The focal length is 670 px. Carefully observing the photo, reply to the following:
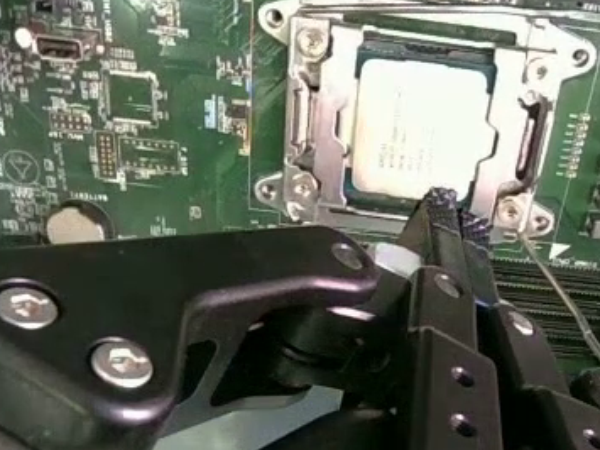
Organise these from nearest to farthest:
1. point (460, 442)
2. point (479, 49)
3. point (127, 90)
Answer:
point (460, 442) → point (479, 49) → point (127, 90)

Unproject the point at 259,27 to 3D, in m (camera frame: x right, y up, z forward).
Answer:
(-0.012, 0.060, 0.213)

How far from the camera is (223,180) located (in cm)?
23.6

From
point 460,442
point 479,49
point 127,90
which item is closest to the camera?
point 460,442

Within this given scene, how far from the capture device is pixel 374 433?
0.082 m

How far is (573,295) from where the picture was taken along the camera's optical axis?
23.2cm

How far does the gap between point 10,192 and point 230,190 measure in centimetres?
7.7

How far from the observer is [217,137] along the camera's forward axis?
0.753ft

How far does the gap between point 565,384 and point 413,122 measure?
0.399 ft

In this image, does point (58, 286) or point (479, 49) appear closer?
point (58, 286)

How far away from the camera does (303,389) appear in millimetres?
108

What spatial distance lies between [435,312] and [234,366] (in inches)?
1.30

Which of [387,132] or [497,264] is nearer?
[387,132]

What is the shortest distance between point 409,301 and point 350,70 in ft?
0.375

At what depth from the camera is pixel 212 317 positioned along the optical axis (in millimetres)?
90

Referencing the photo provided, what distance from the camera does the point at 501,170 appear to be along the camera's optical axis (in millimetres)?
212

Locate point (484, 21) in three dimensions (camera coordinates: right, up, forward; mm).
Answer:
(55, 61, 200)

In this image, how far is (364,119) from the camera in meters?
0.211

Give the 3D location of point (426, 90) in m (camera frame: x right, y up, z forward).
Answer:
(0.039, 0.041, 0.204)

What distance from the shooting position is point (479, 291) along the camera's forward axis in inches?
4.95

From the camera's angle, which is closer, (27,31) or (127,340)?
(127,340)

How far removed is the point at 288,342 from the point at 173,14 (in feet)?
0.463

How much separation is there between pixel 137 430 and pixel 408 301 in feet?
0.177
